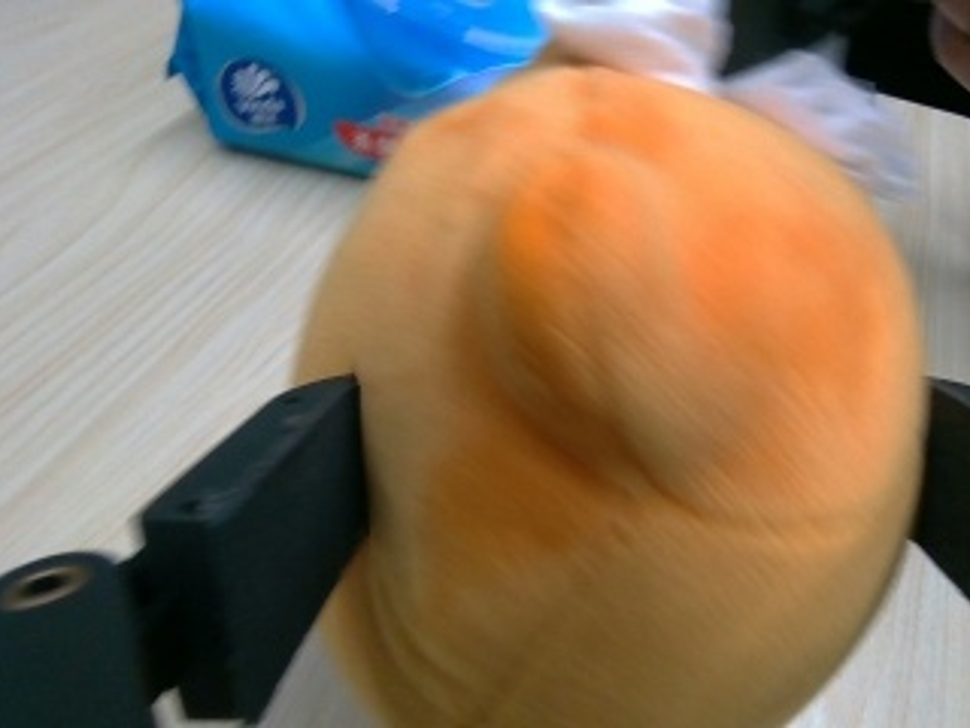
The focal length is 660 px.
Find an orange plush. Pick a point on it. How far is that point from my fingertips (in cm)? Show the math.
Where the fingertips would meet: pixel (632, 408), depth ≈ 11.4 cm
Orange plush: pixel (616, 411), depth ≈ 6.9 cm
Forward = object depth - fingertip depth = 6.9 - 11.4 = -4.5 cm
Right of the fingertips ≈ -0.5 cm
Down from the fingertips ≈ -0.3 cm
Total distance = √(forward² + right² + down²) = √((-4.5)² + (-0.5)² + (-0.3)²) = 4.5 cm
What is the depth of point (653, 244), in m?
0.071
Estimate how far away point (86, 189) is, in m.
0.254
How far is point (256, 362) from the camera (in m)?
0.210
